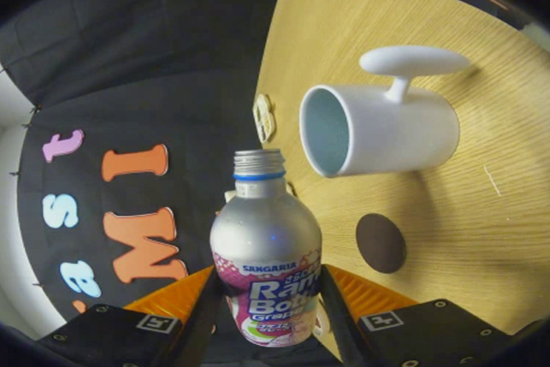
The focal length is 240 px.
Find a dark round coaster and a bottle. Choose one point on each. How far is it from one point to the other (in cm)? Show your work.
Dark round coaster: pixel (379, 239), depth ≈ 23.4 cm
Bottle: pixel (265, 229), depth ≈ 10.6 cm
Offset across the image ≈ 13.3 cm
Depth offset = 23.4 - 10.6 = 12.8 cm
Straight-line distance = √(offset across the image² + depth offset²) = √(13.3² + 12.8²) = 18.5 cm
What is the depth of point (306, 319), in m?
0.124
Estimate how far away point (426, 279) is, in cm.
16.2
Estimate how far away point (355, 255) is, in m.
0.291
